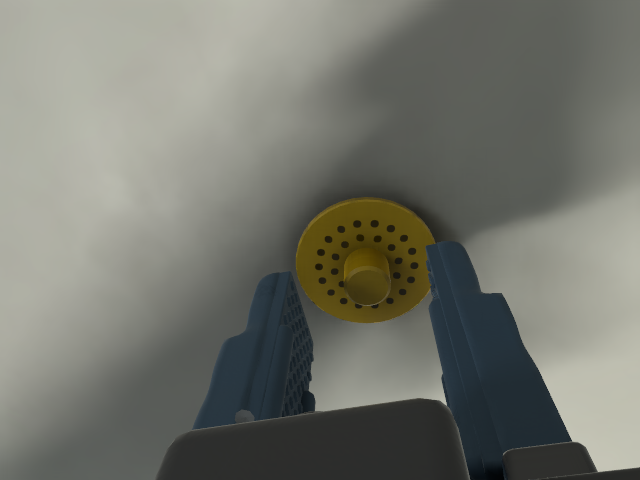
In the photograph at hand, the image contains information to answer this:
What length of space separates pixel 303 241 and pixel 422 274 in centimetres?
4.2

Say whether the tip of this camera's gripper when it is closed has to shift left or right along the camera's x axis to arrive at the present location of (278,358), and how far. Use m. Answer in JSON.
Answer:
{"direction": "left", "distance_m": 0.023}

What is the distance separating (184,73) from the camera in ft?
0.53

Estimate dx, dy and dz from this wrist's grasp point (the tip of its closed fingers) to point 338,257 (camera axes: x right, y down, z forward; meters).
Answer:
(-0.008, -0.011, 0.020)

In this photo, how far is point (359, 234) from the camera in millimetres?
173

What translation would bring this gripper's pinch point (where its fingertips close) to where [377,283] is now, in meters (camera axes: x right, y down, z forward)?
(0.004, -0.003, 0.008)

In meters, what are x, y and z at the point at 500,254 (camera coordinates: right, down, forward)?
(0.064, 0.005, 0.185)

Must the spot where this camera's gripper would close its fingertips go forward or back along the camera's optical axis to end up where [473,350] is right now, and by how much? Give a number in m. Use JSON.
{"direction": "back", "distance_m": 0.053}

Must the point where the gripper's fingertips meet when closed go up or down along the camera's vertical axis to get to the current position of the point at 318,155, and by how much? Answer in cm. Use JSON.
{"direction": "up", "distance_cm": 4.5}

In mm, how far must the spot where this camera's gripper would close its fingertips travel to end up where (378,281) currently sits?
10

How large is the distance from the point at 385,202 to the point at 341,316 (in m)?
0.05

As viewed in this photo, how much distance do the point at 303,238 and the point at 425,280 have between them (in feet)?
0.15

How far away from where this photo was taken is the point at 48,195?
0.18 meters

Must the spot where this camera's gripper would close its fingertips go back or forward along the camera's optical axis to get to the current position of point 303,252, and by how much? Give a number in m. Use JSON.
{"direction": "forward", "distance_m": 0.020}

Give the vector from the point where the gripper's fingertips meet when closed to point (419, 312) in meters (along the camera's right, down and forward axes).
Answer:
(0.024, 0.010, 0.041)

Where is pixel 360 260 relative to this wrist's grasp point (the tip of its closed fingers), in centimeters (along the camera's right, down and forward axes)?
(-0.1, -1.1, 1.0)

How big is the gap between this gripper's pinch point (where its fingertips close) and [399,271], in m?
0.03

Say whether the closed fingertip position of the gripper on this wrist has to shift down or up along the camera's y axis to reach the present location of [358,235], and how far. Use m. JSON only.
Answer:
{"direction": "up", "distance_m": 0.019}

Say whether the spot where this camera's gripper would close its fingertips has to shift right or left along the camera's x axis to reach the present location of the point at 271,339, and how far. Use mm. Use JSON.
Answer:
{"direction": "left", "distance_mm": 25}

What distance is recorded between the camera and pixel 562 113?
0.16 metres
